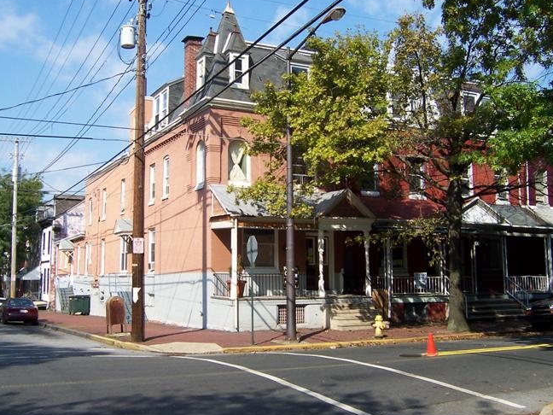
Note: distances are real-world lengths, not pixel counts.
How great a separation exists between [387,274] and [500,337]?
518 centimetres

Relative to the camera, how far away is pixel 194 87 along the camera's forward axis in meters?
26.6

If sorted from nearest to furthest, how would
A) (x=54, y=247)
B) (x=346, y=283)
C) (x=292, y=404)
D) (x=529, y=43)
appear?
1. (x=292, y=404)
2. (x=529, y=43)
3. (x=346, y=283)
4. (x=54, y=247)

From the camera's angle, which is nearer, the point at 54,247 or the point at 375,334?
the point at 375,334

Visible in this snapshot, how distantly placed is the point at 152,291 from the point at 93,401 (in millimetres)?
19989

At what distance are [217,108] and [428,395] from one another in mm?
16063

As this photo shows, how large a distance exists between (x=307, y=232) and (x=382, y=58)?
7844mm

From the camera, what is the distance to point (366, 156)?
18557 mm

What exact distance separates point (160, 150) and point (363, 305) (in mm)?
12029

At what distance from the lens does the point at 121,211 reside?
34.2 metres

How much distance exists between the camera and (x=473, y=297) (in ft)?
87.5

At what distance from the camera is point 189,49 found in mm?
26865

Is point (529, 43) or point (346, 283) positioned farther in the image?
point (346, 283)

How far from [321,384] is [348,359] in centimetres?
398

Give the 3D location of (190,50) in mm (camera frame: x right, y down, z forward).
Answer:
(-3749, -6848, 26824)

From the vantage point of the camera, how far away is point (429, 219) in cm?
2180

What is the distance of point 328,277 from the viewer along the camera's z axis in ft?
82.4

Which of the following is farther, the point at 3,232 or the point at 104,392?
the point at 3,232

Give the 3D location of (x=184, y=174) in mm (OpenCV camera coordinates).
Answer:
(-3811, -1367, 25628)

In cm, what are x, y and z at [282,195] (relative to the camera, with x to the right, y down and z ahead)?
(18, -38, 2014)

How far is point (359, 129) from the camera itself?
1878 cm

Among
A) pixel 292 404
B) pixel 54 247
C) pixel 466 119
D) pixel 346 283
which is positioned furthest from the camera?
pixel 54 247

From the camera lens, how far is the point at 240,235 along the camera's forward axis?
2345 cm
